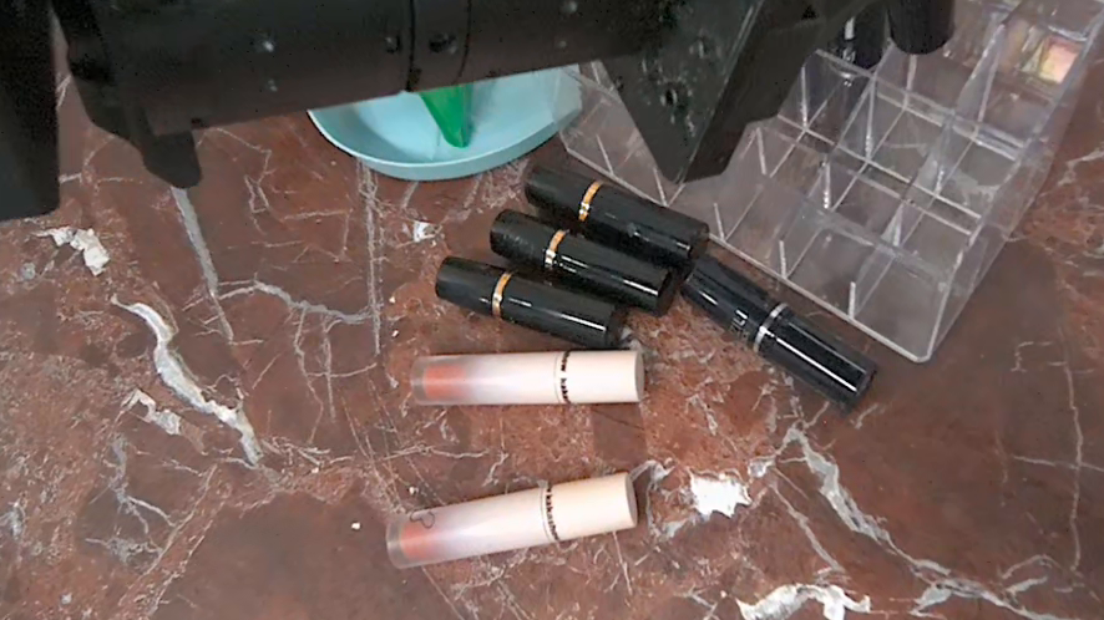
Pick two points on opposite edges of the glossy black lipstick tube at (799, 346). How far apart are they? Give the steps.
Actual span ≈ 7.6 cm
Edge pixels: (689, 271), (865, 392)
Span in the image = √((865 - 689)² + (392 - 271)²) = 214 px
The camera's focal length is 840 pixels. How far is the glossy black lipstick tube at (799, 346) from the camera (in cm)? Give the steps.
Depth = focal length · actual span / span in the image = 840 · 7.6 / 214 = 29.8 cm
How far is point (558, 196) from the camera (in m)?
0.351
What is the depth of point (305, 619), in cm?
32.4
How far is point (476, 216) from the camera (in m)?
0.379
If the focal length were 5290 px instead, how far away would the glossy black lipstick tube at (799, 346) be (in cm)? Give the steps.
Depth = focal length · actual span / span in the image = 5290 · 7.6 / 214 = 187.9 cm
